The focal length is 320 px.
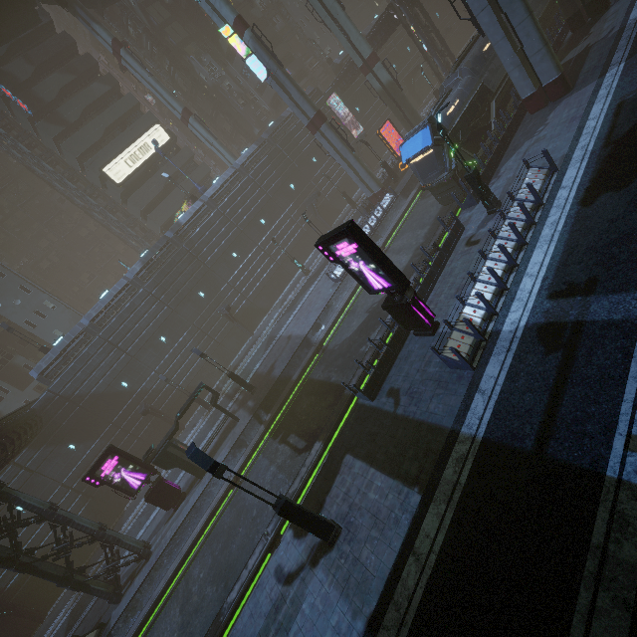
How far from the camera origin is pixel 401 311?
43.4 ft

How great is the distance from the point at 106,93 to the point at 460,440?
56.7 meters

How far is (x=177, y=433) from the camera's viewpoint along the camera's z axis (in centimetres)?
3322

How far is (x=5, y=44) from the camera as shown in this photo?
3725 cm

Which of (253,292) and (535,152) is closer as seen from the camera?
(535,152)

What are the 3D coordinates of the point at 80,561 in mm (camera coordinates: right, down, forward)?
(-21553, 22003, 28797)

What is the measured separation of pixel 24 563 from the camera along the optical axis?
17.1 metres

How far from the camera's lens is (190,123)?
3934 cm

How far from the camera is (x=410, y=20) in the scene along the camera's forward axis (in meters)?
34.3

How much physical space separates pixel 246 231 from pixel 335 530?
1333 inches

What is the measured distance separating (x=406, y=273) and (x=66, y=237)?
67292 mm

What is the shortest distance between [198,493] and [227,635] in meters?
9.16

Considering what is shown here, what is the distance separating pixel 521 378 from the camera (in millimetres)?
9406

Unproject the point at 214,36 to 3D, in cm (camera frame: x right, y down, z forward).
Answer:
(-1602, -4347, 4906)

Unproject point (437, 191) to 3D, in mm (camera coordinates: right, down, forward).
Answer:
(7912, -8442, 21188)

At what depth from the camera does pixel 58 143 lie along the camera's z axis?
1594 inches

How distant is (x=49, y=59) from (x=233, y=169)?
27.0 metres

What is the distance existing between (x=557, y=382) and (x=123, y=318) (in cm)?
3430

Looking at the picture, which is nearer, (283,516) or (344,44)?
(283,516)

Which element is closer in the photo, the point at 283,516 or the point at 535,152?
the point at 283,516

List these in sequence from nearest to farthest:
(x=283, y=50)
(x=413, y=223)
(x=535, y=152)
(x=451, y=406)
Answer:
(x=451, y=406), (x=535, y=152), (x=413, y=223), (x=283, y=50)

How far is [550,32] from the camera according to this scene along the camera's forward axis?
2398 centimetres

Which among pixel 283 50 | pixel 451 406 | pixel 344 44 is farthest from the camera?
pixel 283 50
